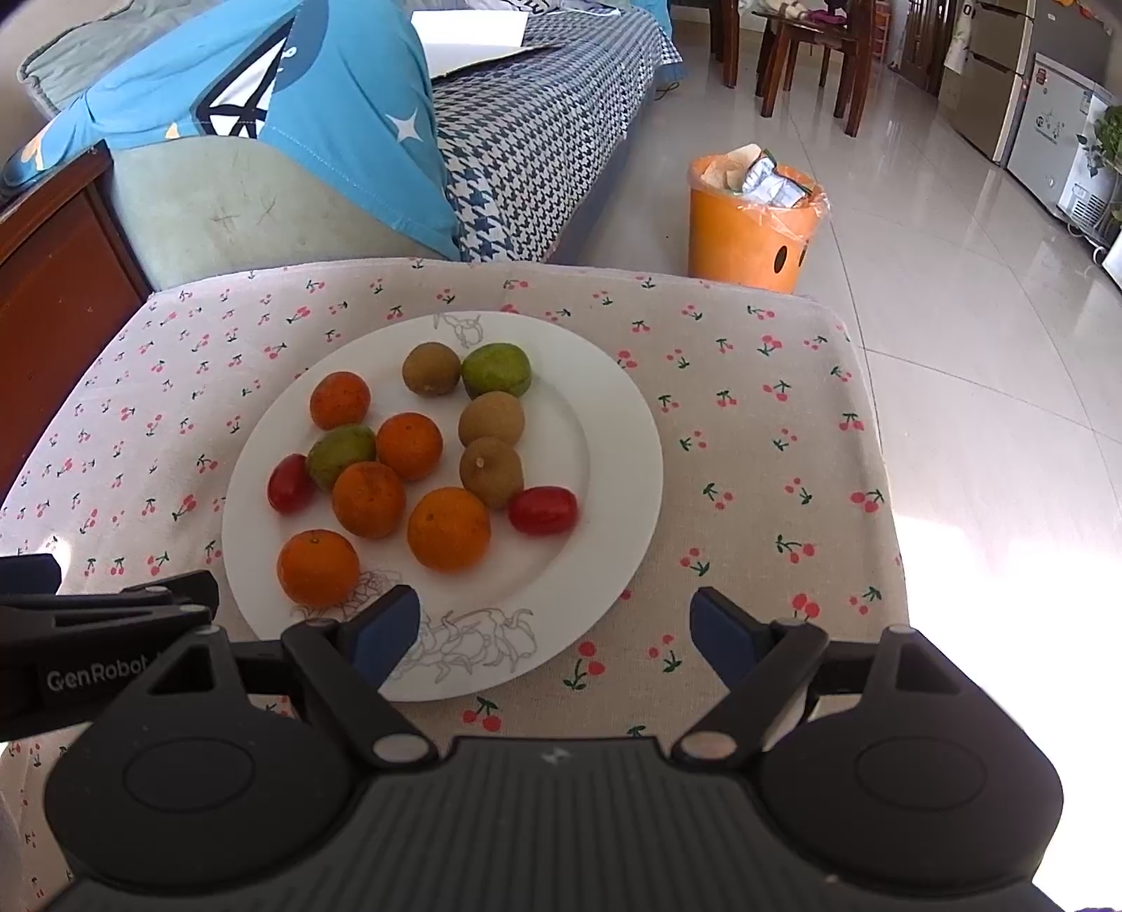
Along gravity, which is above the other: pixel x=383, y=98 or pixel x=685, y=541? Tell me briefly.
It's pixel x=383, y=98.
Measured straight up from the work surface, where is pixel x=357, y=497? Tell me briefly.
It's 0.03 meters up.
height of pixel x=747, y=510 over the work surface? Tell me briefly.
It's 0.00 meters up.
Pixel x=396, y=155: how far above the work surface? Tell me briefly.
Its height is 0.08 meters.
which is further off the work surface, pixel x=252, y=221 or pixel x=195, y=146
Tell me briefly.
It's pixel x=195, y=146.
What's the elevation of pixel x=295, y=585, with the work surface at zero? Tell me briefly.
It's 0.02 meters up.
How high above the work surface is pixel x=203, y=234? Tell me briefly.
Its height is 0.05 meters.
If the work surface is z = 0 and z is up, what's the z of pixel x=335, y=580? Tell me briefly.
Its height is 0.02 meters.
